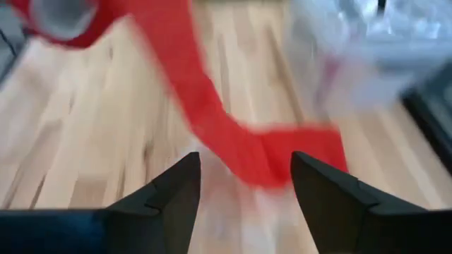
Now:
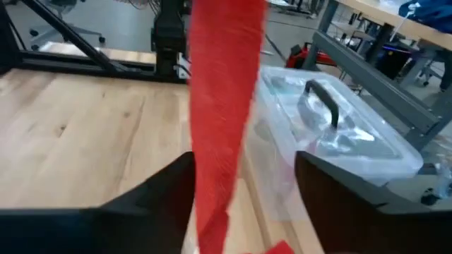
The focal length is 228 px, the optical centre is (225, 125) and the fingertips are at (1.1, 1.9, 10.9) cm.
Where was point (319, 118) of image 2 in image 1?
[365, 4]
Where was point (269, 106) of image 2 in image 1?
[303, 2]
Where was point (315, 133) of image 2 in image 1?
[359, 19]
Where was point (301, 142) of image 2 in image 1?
[342, 31]
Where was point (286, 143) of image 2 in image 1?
[325, 36]
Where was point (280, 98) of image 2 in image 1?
out of view
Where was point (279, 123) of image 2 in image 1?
[315, 16]
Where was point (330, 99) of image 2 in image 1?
out of view
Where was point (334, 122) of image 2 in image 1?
[381, 3]
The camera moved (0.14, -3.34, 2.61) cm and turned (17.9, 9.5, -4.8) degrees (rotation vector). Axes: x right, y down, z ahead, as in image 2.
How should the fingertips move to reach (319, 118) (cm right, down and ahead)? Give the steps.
Match in image 1: (365, 4)
Lens distortion: small, but the parallax is too slight for a reliable depth
Depth ≈ 33.5 cm
Right of the camera ≈ 14.0 cm
Down from the camera ≈ -1.0 cm
Offset = (right, down, depth) - fingertips = (14.0, -1.0, 33.5) - (1.1, 1.9, 10.9) = (12.9, -2.9, 22.6) cm
Would the fingertips close on that exact spot? no
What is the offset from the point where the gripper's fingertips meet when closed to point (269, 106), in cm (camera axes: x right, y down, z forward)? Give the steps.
Match in image 1: (303, 2)
Lens distortion: small, but the parallax is too slight for a reliable depth
Depth ≈ 32.8 cm
Right of the camera = (x - centre x) × depth / focal length = (269 - 225) × 32.8 / 228 = 6.3 cm
Down from the camera = (y - centre y) × depth / focal length = (106 - 125) × 32.8 / 228 = -2.7 cm
Offset = (right, down, depth) - fingertips = (6.3, -2.7, 32.8) - (1.1, 1.9, 10.9) = (5.2, -4.6, 21.9) cm
Would the fingertips close on that exact spot? no
